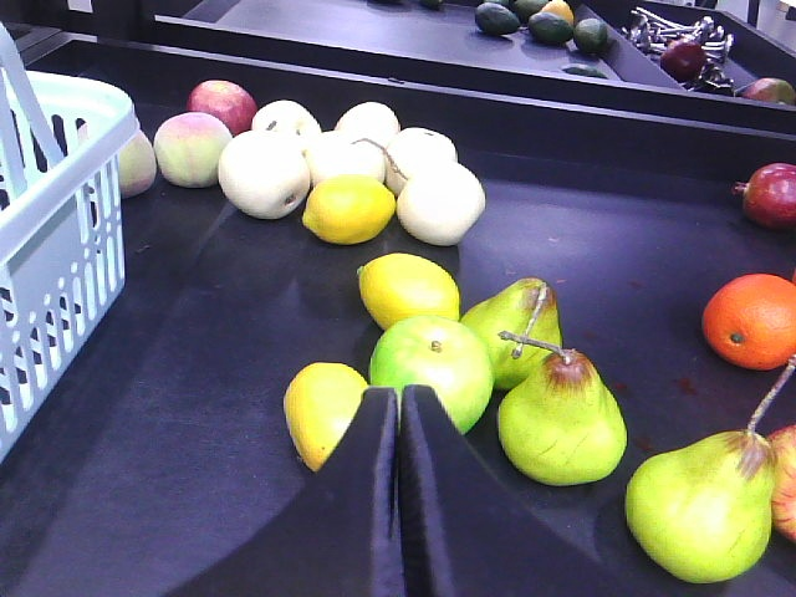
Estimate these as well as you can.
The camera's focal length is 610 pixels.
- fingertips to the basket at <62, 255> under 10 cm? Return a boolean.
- false
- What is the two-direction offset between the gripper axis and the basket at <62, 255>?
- left 19.6 cm, then down 4.8 cm
